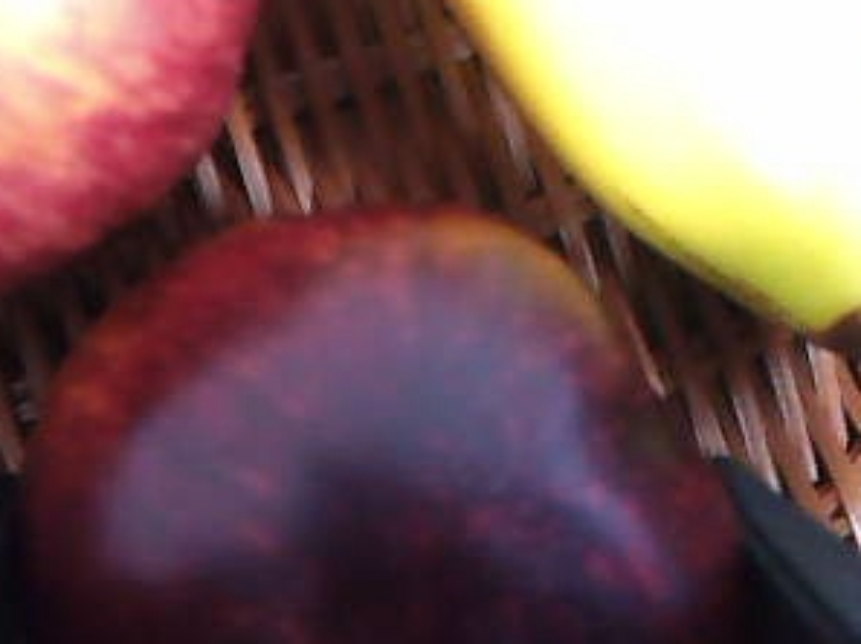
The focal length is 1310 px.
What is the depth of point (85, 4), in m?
0.096
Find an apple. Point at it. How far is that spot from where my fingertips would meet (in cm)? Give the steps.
Where the fingertips would meet: at (383, 503), depth ≈ 12.3 cm
Apple: at (387, 578), depth ≈ 8.9 cm
Ahead = object depth − fingertip depth = 8.9 − 12.3 = -3.4 cm
Right of the fingertips ≈ 0.0 cm
Down from the fingertips ≈ -0.3 cm
Distance = √(ahead² + right² + down²) = √((-3.4)² + 0.0² + (-0.3)²) = 3.4 cm
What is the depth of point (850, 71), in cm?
11.9
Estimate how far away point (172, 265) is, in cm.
11.1
